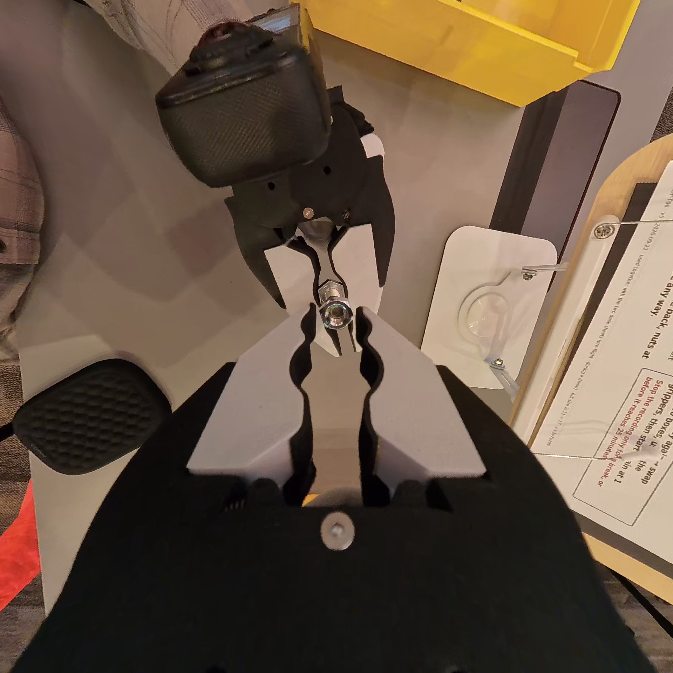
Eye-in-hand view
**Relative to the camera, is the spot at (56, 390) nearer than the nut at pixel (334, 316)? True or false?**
False

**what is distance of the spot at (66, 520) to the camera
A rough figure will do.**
0.43 m

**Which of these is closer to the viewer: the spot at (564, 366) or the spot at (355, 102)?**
The spot at (564, 366)

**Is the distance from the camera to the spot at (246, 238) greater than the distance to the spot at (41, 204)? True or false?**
False

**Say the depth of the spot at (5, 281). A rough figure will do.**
0.28 m

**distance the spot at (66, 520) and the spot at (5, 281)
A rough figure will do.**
0.38 m

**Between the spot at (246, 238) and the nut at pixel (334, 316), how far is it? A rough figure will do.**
0.07 m

